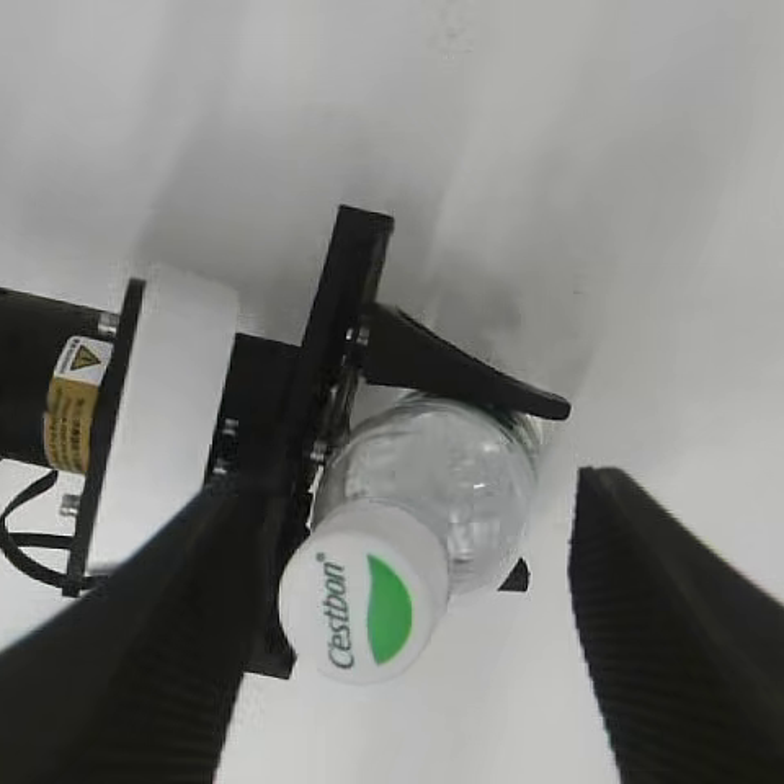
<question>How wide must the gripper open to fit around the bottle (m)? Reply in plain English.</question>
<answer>From the image, the width of the bottle is estimated at 0.053 m.</answer>
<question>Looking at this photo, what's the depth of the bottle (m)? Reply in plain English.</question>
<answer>The estimated depth of the bottle from the camera is 0.207 m.</answer>
